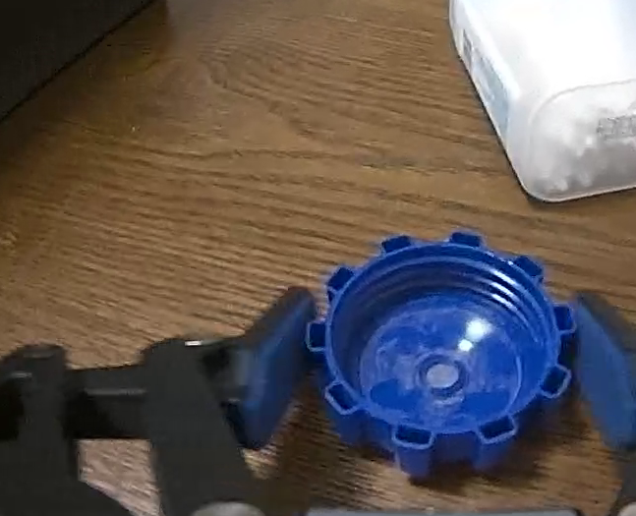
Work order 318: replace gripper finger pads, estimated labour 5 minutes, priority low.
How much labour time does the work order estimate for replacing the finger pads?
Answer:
The work order estimates 5 minutes of labour.
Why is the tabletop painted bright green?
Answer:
The tabletop isn't bright green; it is brown with a wood grain.
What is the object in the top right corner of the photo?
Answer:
A translucent white plastic container
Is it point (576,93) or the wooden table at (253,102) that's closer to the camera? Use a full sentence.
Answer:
Of point (576,93) and the wooden table at (253,102), the shallower in depth is point (576,93).
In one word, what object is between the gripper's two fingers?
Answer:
Cap
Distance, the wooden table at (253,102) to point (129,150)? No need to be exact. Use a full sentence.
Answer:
In the real scene, the wooden table at (253,102) and point (129,150) are separated by 4 cm, point to point.
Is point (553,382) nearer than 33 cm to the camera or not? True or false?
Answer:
True
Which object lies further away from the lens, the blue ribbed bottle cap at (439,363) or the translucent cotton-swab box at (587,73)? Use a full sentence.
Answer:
Looking at the blue ribbed bottle cap at (439,363) and the translucent cotton-swab box at (587,73), the one further back is the translucent cotton-swab box.
